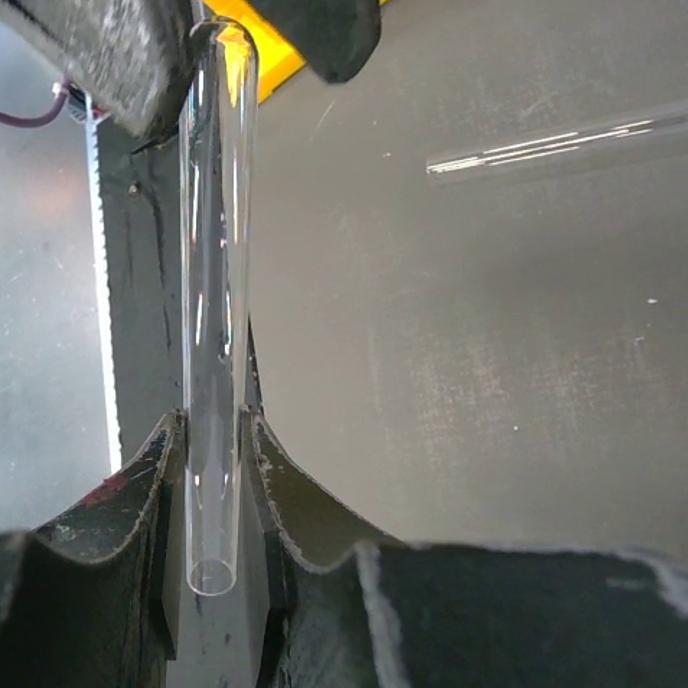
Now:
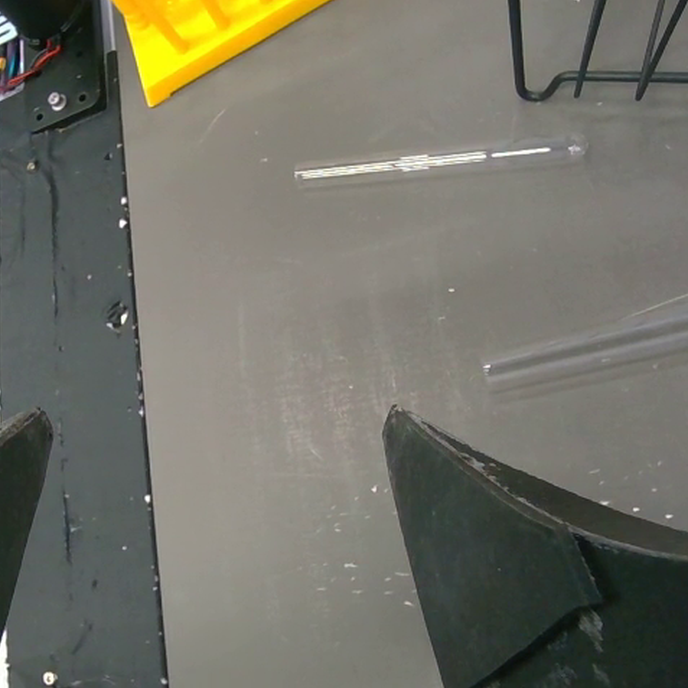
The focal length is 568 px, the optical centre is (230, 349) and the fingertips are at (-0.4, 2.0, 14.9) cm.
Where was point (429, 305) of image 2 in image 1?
[620, 322]
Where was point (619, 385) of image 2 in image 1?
out of view
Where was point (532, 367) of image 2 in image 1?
out of view
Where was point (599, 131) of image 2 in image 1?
out of view
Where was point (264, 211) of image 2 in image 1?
[392, 216]
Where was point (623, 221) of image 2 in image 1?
out of view
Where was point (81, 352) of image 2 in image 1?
[197, 388]
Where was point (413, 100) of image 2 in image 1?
[578, 55]
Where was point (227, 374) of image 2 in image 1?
[359, 411]
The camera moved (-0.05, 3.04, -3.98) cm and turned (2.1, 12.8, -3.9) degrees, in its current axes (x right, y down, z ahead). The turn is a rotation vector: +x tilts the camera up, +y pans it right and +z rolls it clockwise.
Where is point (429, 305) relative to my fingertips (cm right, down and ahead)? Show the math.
Same point in image 1: (620, 322)
Lens distortion: small
Corrected for the turn = (620, 322) rotated by (-2.1, -12.8, 3.9) degrees = (456, 364)
Shift in y = 364 - 305 = 59 px
Pixels from centre = 364 - 349 = 15 px
Depth = (focal length · move down - pixels from centre · move ahead) / shift = (568 · 3.04 - 15 · (-3.98)) / 59 = (1726.72 - (-59.7)) / 59 = 1786.42 / 59 = 30.3 cm
Right of the camera = (x - centre x) · depth / focal length = (429 - 230) · 30.3 / 568 = 10.6 cm
Down from the camera = (y - centre y) · depth / focal length = (305 - 349) · 30.3 / 568 = -2.3 cm
From the fingertips = (right, down, depth) - fingertips = (10.6, -2.3, 30.3) - (-0.4, 2.0, 14.9) = (11.0, -4.3, 15.4) cm
Is that point where the fingertips would close? no
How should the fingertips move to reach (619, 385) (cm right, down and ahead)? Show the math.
Same point in image 1: out of view, so can't triangulate
Depth ≈ 25.8 cm
Right of the camera ≈ 17.9 cm
Down from the camera ≈ 1.7 cm
From the fingertips = (right, down, depth) - fingertips = (17.9, 1.7, 25.8) - (-0.4, 2.0, 14.9) = (18.3, -0.3, 10.9) cm
Is that point where the fingertips would close? no
